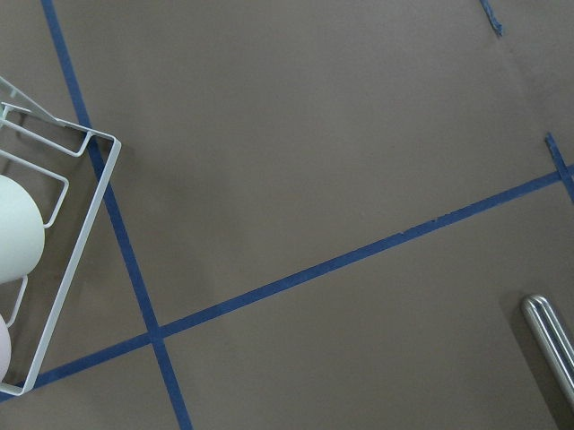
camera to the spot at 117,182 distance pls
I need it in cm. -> Roughly 37.7 cm
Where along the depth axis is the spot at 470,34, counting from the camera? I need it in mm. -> Roughly 409 mm
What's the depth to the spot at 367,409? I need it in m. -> Roughly 0.356 m
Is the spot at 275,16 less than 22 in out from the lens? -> Yes
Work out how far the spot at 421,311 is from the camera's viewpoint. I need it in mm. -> Roughly 369 mm
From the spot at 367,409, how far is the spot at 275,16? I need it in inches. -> Roughly 14.6 in
